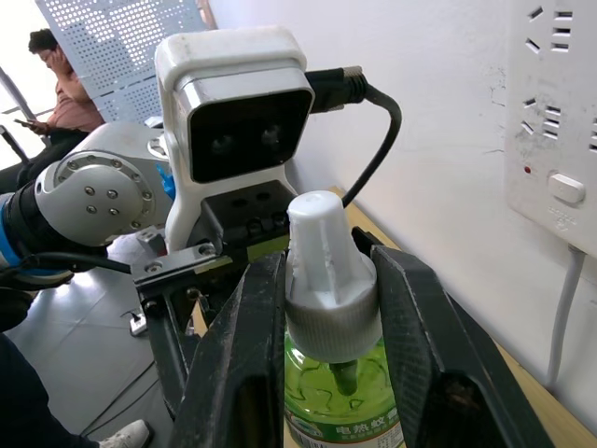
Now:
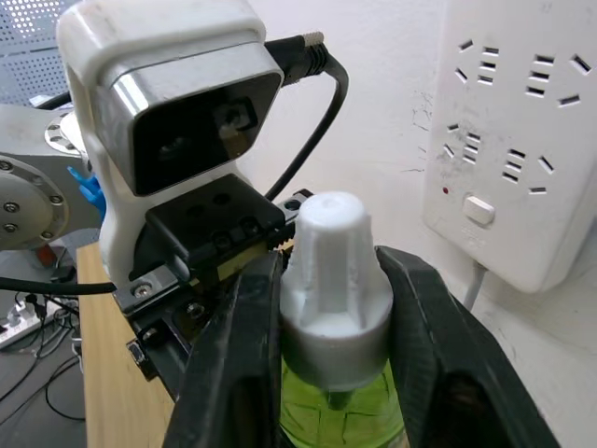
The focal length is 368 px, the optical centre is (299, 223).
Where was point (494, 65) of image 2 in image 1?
[569, 30]
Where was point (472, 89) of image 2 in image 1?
[546, 59]
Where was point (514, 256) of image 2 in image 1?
out of view
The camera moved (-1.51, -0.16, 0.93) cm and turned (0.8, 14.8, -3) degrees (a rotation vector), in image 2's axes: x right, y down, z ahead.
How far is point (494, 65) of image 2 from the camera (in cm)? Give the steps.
Match in image 1: (569, 30)
Lens distortion: small
Corrected for the turn = (569, 30) rotated by (-0.8, -14.8, 3) degrees = (450, 72)
Shift in x = 450 - 494 = -44 px
Pixels from centre = 450 - 299 = 151 px
Depth = (focal length · move right - pixels from centre · move ahead) / shift = (368 · (-1.51) - 151 · 0.93) / (-44) = (-555.68 - 140.43) / (-44) = -696.11 / (-44) = 15.8 cm
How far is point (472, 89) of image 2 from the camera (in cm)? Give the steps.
Match in image 1: (546, 59)
Lens distortion: small
Corrected for the turn = (546, 59) rotated by (-0.8, -14.8, 3) degrees = (432, 94)
Shift in x = 432 - 472 = -40 px
Pixels from centre = 432 - 299 = 133 px
Depth = (focal length · move right - pixels from centre · move ahead) / shift = (368 · (-1.51) - 133 · 0.93) / (-40) = (-555.68 - 123.69) / (-40) = -679.37 / (-40) = 17.0 cm
